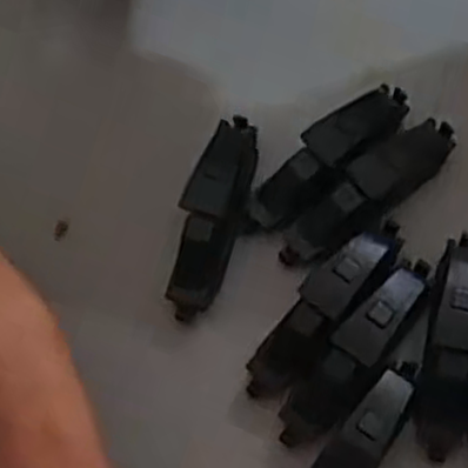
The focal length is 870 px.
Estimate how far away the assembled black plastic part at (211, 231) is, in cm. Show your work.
Opposite edges: (236, 116), (180, 321)
Physical size ≈ 8.2 cm
Size in pixels = sqrt((236 - 180)^2 + (321 - 116)^2) = 213 px
Depth = focal length * physical size / size in pixels = 870 * 8.2 / 213 = 33.5 cm
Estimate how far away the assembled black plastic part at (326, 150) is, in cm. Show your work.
Opposite edges: (243, 229), (402, 90)
Physical size ≈ 8.3 cm
Size in pixels = sqrt((402 - 243)^2 + (229 - 90)^2) = 211 px
Depth = focal length * physical size / size in pixels = 870 * 8.3 / 211 = 34.2 cm
